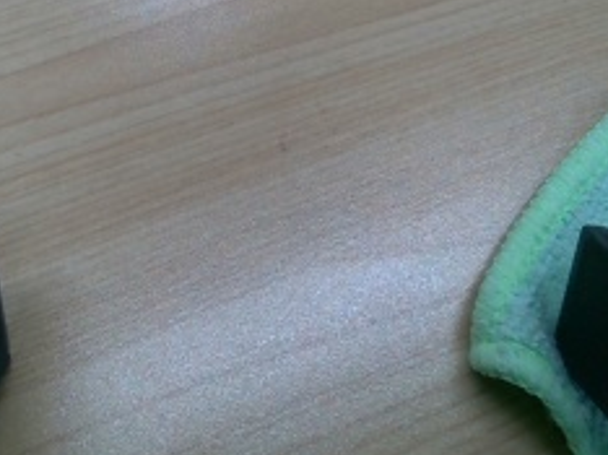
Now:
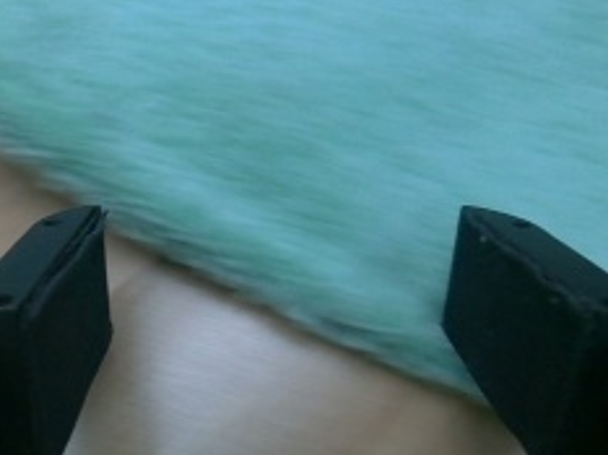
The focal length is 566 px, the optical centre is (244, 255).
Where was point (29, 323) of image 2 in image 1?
on the gripper
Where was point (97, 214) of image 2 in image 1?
on the gripper
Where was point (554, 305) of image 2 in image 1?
on the gripper
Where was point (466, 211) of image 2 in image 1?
on the gripper
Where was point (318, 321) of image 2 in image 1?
moved
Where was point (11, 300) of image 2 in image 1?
on the gripper
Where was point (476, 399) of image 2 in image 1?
on the gripper
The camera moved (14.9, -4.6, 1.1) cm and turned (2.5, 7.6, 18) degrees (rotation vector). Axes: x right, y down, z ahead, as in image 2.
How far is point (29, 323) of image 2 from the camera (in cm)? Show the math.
In image 1: it moves with the camera, so can't triangulate
Depth by eye ≈ 6.7 cm
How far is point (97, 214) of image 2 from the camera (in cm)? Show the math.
In image 1: it moves with the camera, so can't triangulate
Depth by eye ≈ 9.3 cm
